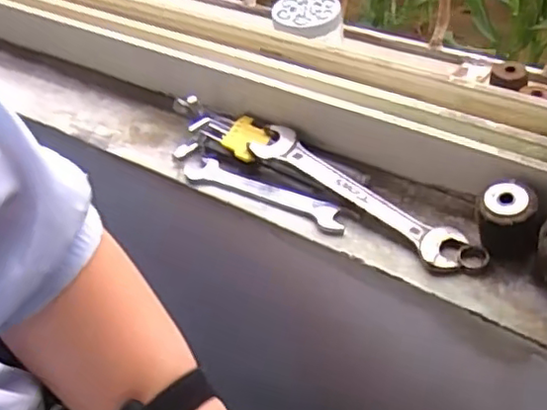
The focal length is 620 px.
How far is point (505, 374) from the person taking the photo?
1.472 ft

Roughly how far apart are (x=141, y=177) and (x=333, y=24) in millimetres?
236

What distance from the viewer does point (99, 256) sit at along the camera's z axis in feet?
1.264

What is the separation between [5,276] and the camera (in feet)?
1.095

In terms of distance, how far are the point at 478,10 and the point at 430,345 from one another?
164.0cm

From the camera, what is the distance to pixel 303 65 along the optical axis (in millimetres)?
539

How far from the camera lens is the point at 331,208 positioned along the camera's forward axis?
0.465 metres

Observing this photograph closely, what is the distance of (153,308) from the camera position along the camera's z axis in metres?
0.398

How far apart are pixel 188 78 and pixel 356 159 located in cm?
17.9

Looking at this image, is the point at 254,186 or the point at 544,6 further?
the point at 544,6

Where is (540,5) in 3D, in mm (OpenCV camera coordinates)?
(905, -680, 1996)

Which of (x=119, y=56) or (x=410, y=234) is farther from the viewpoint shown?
(x=119, y=56)

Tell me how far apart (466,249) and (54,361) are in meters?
0.261

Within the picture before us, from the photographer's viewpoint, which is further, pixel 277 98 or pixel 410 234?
pixel 277 98

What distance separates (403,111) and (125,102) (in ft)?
0.974

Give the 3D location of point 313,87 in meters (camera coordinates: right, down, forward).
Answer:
(0.033, -0.097, 0.508)

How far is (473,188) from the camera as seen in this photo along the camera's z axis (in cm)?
43.9

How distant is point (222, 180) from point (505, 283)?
0.787 ft

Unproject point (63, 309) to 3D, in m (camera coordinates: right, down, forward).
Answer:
(-0.114, 0.058, 0.363)

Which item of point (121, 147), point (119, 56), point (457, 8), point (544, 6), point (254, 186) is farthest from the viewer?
point (457, 8)

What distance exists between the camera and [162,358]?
38.2cm

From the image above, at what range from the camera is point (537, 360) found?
369mm

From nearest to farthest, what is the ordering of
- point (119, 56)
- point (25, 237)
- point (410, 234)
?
1. point (25, 237)
2. point (410, 234)
3. point (119, 56)
